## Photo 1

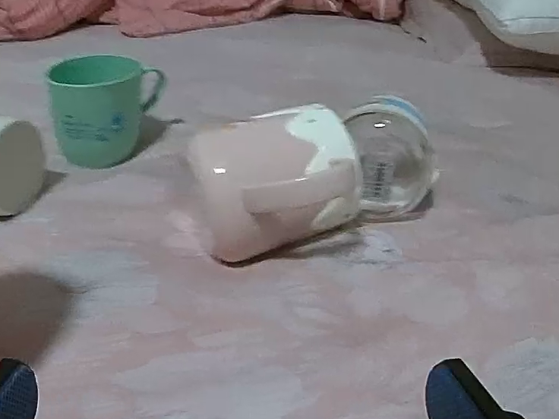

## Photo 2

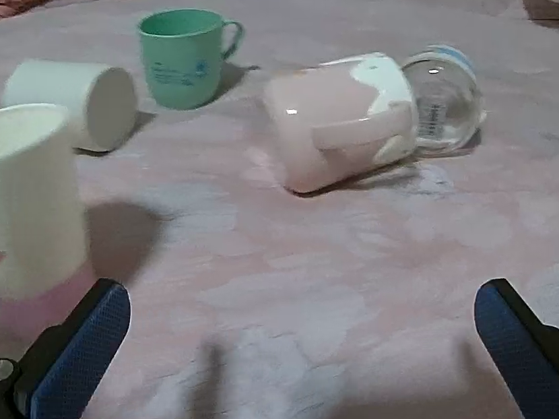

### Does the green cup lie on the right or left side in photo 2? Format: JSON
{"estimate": "left"}

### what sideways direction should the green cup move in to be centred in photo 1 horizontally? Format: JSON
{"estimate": "right"}

